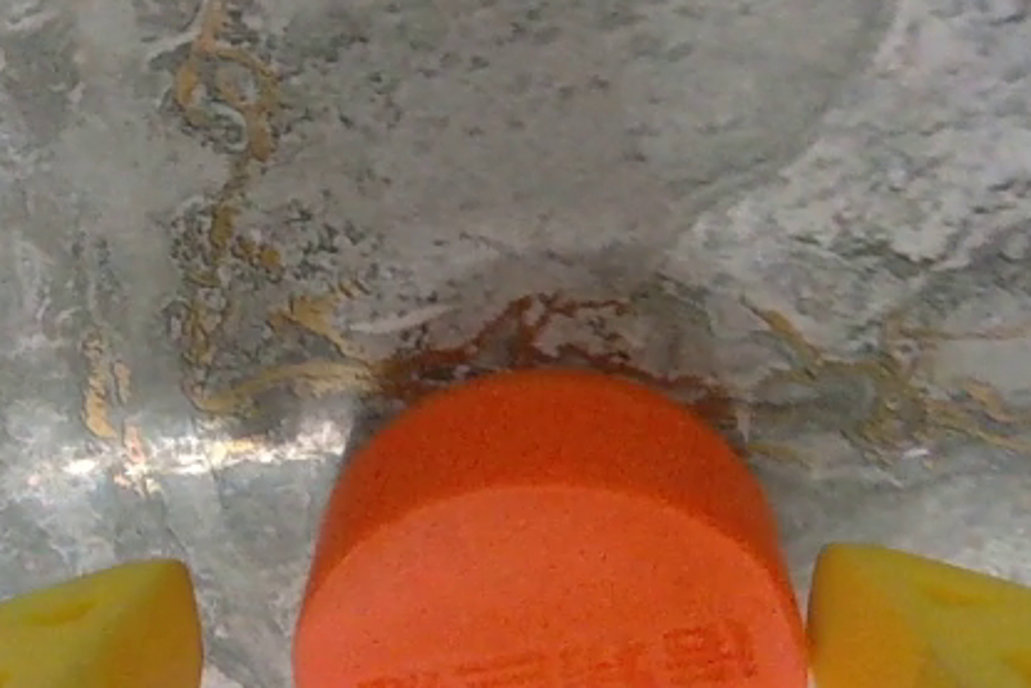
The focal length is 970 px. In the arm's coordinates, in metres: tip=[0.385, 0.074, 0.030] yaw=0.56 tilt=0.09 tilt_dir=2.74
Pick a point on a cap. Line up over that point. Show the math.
Cap: pixel (552, 629)
Spot straight below the gripper: (503, 599)
Gap right in the picture ≈ 0.005 m
Gap up in the picture ≈ 0.000 m
Picture right, in the arm's axes = (cos(yaw), sin(yaw)) = (cos(0.56), sin(0.56)) = (0.847, 0.531)
Picture up, in the arm's axes = (-sin(yaw), cos(yaw)) = (-0.531, 0.847)
Move = gap right · picture right + gap up · picture up = 0.005 · (0.847, 0.531) + 0.000 · (-0.531, 0.847) = (0.004, 0.003) m
New position = tip + move = (0.385, 0.074) + (0.004, 0.003) = (0.389, 0.077) m
Distance to move = √(0.004² + 0.003²) = 0.005 m
Already lined up (within 0.02 m)? 0.005 < 0.02, so yes
